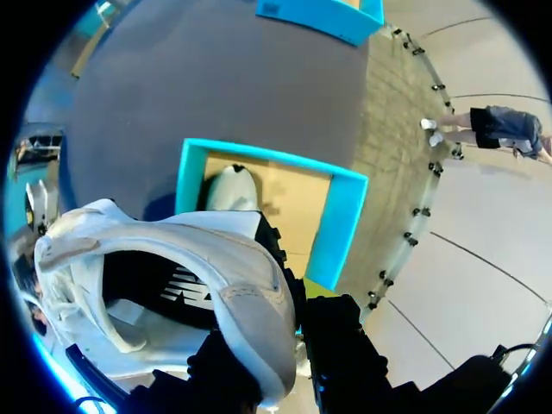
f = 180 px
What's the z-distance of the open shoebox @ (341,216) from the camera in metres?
0.356 m.
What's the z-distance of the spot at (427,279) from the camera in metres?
1.231 m.
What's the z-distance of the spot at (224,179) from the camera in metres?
0.313 m.
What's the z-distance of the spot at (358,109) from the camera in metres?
0.392 m.
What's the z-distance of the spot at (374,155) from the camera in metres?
1.276 m.
